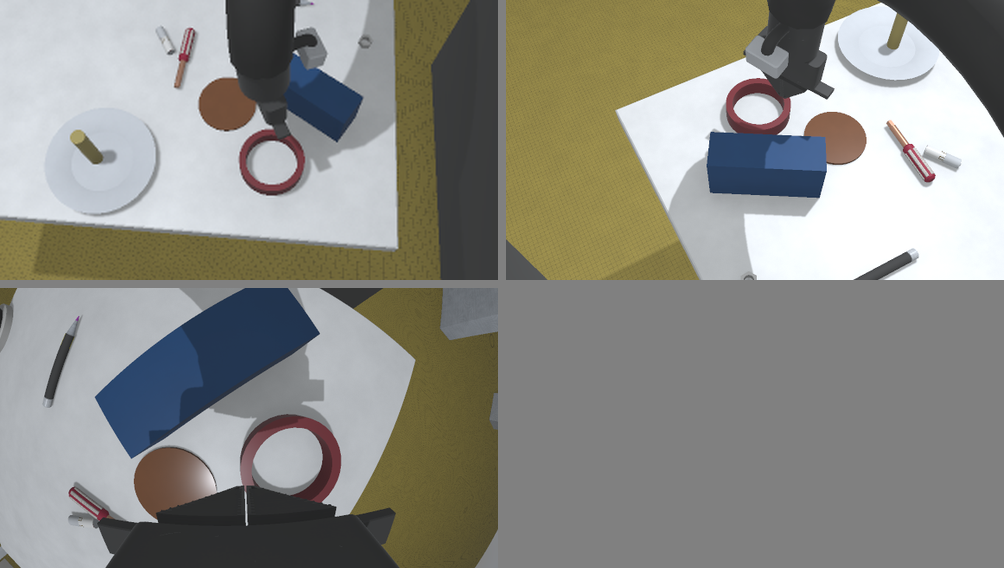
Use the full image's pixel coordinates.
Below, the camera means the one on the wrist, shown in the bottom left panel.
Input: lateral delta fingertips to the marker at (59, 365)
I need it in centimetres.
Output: left by 21.4 centimetres
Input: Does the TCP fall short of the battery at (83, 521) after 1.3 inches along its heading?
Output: yes
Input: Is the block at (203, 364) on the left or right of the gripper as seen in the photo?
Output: left
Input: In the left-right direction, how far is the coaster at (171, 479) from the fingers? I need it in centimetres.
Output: left by 7.3 centimetres
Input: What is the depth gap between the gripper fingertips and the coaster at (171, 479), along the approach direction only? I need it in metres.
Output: approx. 0.079 metres
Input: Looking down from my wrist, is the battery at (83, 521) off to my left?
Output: yes
